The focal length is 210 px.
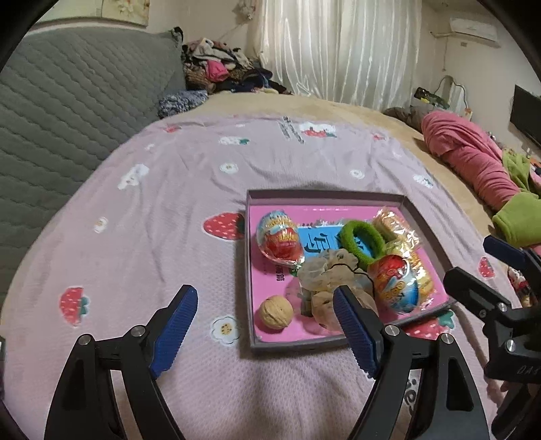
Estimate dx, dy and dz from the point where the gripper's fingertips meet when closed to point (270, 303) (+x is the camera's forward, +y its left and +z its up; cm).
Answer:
(6.8, -0.3, -3.5)

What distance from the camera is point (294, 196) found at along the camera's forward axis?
13.06 inches

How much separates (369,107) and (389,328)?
2977mm

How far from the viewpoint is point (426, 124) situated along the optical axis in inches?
26.08

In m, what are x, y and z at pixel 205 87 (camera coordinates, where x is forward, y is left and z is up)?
(1.193, 0.449, 1.037)

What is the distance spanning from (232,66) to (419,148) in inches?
57.88

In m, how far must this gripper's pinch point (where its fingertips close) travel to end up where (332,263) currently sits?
0.10

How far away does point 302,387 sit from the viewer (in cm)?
15.8

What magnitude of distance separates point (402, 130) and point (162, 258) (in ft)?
4.16

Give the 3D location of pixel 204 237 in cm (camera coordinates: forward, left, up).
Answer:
(28.1, 8.8, -0.8)

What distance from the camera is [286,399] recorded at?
148mm

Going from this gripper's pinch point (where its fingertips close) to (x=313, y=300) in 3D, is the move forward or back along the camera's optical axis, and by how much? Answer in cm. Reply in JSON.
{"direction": "forward", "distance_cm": 6.5}

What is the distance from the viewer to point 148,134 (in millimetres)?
536

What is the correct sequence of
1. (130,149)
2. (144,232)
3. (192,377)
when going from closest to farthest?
1. (192,377)
2. (144,232)
3. (130,149)

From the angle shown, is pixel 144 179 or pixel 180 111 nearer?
pixel 144 179

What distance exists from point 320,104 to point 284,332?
1272 mm

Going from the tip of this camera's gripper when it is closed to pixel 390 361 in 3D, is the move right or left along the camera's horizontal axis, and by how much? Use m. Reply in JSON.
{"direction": "right", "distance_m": 0.044}

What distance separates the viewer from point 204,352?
0.17 metres

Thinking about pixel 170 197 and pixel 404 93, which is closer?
pixel 170 197

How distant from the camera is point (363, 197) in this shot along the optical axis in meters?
0.34

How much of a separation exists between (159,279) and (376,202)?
1.219 feet

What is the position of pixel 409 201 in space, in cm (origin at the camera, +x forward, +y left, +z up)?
(32.9, -27.2, 5.8)

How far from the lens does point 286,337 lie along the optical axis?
194mm

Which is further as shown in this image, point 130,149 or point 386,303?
point 130,149

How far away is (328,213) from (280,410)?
0.28 metres

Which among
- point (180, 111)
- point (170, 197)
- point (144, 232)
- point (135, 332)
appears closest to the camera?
point (135, 332)

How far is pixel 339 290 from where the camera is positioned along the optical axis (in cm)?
11.0
